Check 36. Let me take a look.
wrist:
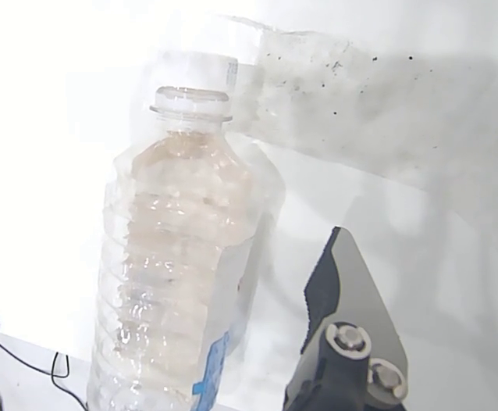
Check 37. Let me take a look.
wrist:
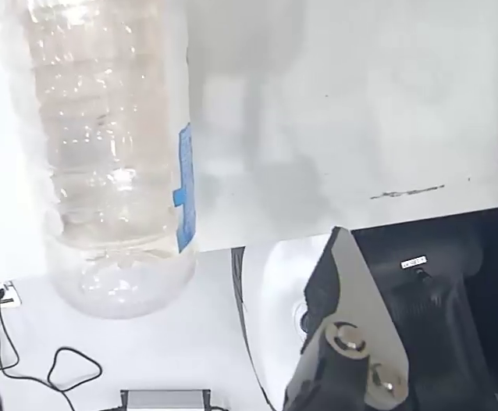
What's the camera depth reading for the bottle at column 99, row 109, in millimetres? 109
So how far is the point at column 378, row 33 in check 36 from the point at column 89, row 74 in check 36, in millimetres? 127
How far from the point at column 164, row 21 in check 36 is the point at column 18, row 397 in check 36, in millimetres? 1511
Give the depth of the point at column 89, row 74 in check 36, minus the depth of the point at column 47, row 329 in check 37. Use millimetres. -781
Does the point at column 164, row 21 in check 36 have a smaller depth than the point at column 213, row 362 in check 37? yes
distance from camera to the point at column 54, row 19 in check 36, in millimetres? 170
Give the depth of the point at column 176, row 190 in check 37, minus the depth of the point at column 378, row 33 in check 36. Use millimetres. -26
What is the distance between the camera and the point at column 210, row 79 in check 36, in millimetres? 170
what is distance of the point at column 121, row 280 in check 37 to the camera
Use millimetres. 131
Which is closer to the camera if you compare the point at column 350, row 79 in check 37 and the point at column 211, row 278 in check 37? point at column 350, row 79 in check 37
